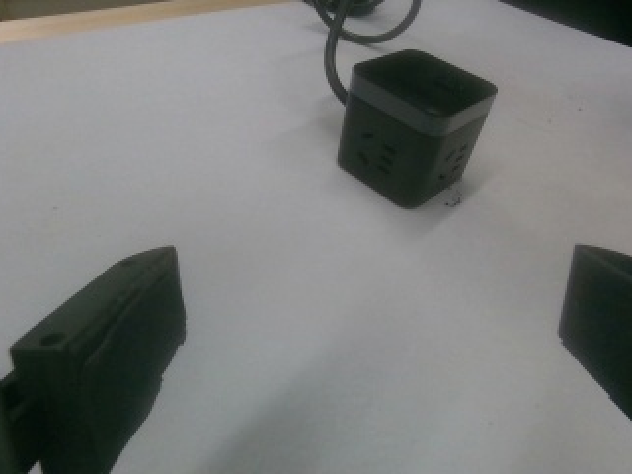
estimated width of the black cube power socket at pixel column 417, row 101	7.3 cm
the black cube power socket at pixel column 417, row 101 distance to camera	19.5 cm
